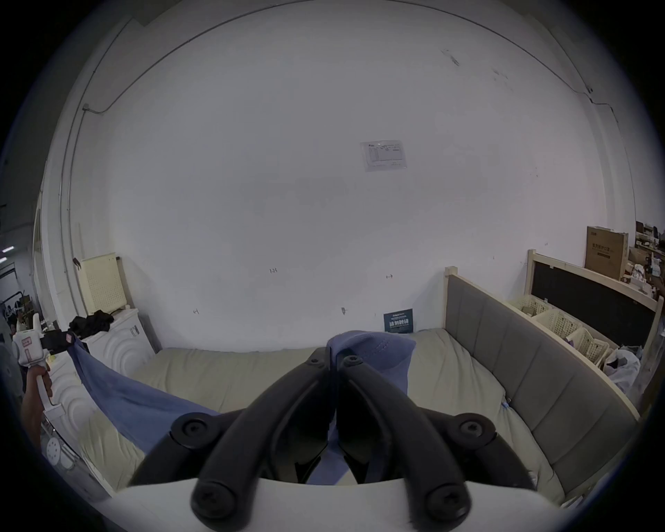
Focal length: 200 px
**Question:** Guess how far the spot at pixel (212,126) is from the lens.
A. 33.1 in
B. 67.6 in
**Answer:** A.

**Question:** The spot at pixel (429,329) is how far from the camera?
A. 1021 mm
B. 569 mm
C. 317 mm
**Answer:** A.

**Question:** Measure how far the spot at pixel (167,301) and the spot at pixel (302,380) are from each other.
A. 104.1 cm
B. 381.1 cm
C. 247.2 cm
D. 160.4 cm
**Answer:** D.

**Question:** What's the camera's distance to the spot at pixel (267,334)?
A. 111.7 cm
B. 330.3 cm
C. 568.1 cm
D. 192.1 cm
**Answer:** A.

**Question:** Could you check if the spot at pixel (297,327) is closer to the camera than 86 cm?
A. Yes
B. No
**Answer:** B.

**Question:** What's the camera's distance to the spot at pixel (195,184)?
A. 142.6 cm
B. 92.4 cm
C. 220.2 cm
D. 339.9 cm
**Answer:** B.

